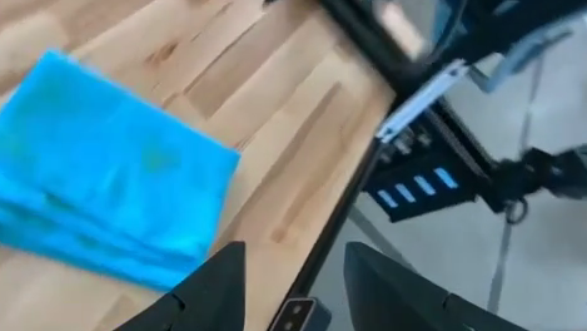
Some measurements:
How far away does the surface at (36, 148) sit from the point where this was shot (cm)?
Approximately 31.0 centimetres.
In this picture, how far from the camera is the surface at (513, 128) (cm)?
Approximately 303.2 centimetres.
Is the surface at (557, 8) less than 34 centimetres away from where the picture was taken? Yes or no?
No.
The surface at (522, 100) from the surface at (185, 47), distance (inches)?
Approximately 134.9 inches.
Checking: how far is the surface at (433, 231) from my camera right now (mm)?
Approximately 2088 millimetres.
